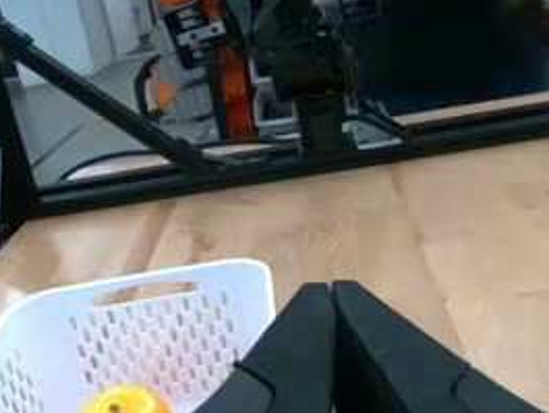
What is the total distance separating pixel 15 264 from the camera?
630mm

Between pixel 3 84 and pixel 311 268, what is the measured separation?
40.0cm

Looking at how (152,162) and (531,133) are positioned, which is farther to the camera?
(152,162)

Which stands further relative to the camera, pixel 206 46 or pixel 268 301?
pixel 206 46

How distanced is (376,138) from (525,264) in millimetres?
308

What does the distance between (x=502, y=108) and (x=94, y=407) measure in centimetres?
60.7

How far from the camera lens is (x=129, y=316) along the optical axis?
1.230ft

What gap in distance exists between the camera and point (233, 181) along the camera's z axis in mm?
729

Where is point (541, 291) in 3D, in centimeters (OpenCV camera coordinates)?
(17.2, 5.5, 43.5)

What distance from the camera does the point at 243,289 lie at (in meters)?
0.36

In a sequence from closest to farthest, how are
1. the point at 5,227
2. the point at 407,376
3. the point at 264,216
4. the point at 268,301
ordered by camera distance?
the point at 407,376
the point at 268,301
the point at 264,216
the point at 5,227

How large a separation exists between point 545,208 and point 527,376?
0.22 meters

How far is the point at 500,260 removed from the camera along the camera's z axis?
1.588 feet

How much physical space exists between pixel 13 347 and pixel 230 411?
31.7 centimetres

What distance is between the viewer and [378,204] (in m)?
0.62

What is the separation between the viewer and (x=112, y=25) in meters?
4.76

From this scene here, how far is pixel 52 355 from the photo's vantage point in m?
0.36

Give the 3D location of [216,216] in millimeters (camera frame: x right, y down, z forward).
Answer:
(-57, 10, 657)

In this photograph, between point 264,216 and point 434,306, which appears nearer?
point 434,306

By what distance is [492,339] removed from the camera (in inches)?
15.62

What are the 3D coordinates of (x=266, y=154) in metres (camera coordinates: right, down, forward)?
(-0.010, -0.059, 0.755)

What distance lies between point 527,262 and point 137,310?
27.4 centimetres

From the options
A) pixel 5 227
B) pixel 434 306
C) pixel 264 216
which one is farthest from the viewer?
pixel 5 227
